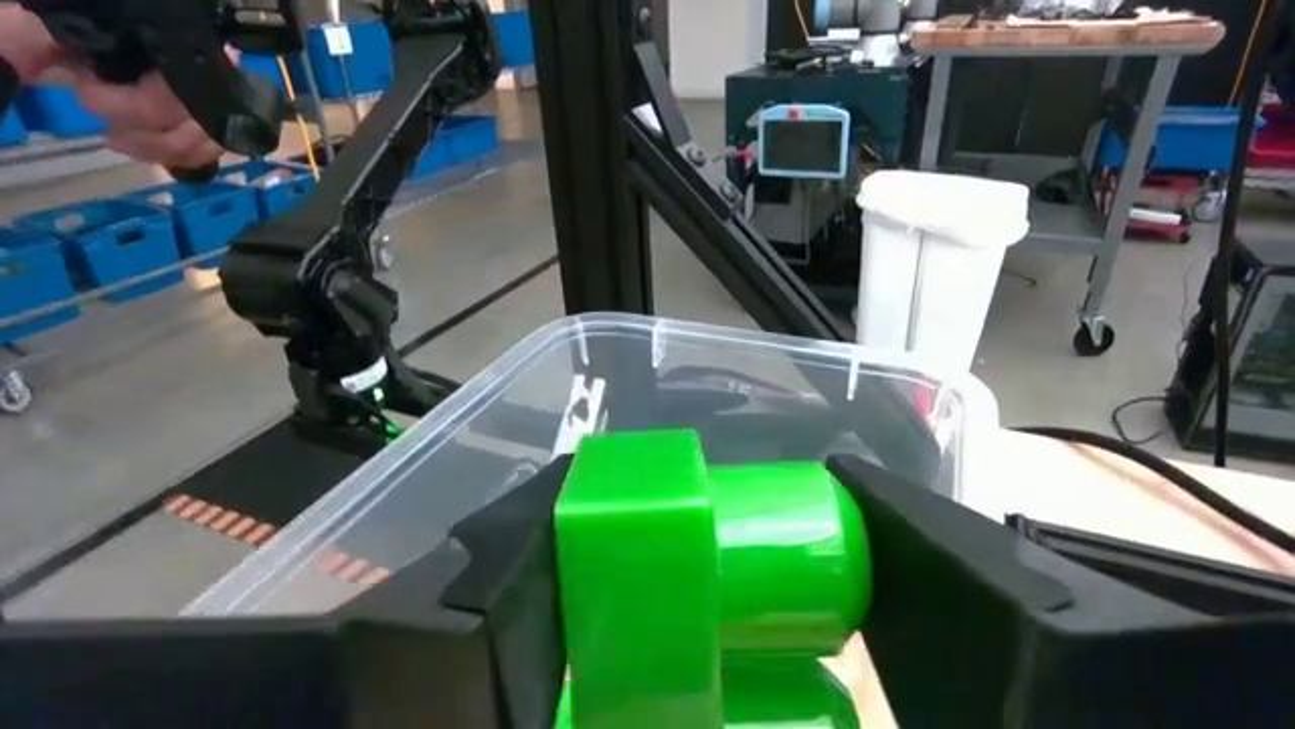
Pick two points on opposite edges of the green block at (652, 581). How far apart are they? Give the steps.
True size ≈ 1.9 cm
Endpoints: (561, 587), (718, 578)
Size in pixels = √((718 − 561)² + (587 − 578)²) = 157 px
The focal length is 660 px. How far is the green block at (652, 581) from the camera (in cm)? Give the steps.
Depth = focal length × true size / size in pixels = 660 × 1.9 / 157 = 8.0 cm
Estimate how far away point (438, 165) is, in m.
3.454
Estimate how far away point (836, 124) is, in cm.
207.4
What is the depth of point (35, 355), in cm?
232.0
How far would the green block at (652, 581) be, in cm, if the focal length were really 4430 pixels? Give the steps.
Depth = focal length × true size / size in pixels = 4430 × 1.9 / 157 = 53.6 cm
